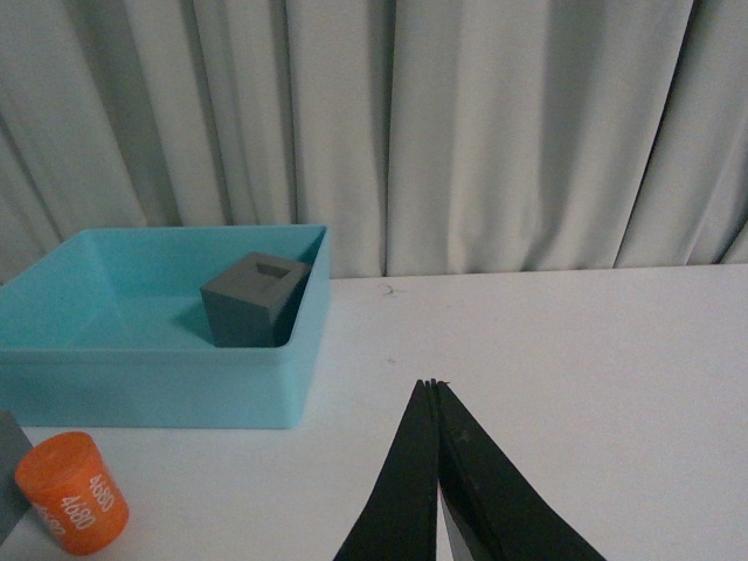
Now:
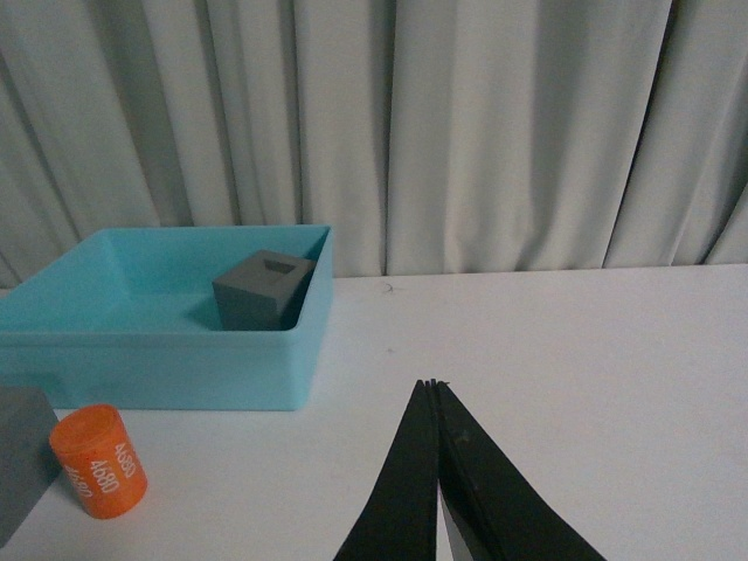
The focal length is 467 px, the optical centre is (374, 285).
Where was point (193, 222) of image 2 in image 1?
[181, 220]
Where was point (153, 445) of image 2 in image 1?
[136, 468]
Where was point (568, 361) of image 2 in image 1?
[580, 372]
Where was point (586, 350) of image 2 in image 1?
[599, 359]
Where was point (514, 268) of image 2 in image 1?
[521, 268]
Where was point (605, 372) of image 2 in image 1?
[620, 384]
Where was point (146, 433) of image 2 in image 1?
[129, 454]
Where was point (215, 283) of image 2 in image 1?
[204, 290]
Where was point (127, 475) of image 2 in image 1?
[105, 508]
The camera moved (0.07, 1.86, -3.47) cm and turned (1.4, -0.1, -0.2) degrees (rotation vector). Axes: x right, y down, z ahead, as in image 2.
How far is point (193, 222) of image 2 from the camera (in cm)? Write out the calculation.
Same point in image 1: (181, 220)
Lens distortion: small
Without the rotation = (181, 220) rotated by (-1.4, 0.1, 0.2) degrees = (183, 231)
Disparity in x = 183 - 193 = -10 px
Pixels from centre = 183 - 374 = -191 px
Depth = (focal length × move right - pixels from centre × move ahead) / disparity = (467 × 0.07 - (-191) × (-3.47)) / (-10) = (32.69 - 662.77) / (-10) = -630.08 / (-10) = 63.0 cm
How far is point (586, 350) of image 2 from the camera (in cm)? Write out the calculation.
Same point in image 1: (599, 359)
Lens distortion: small
Without the rotation = (599, 359) rotated by (-1.4, 0.1, 0.2) degrees = (601, 372)
Disparity in y = 372 - 350 = 22 px
Pixels from centre = 372 - 285 = 87 px
Depth = (focal length × move down - pixels from centre × move ahead) / disparity = (467 × 1.86 - 87 × (-3.47)) / 22 = (868.62 - (-301.89)) / 22 = 1170.51 / 22 = 53.2 cm
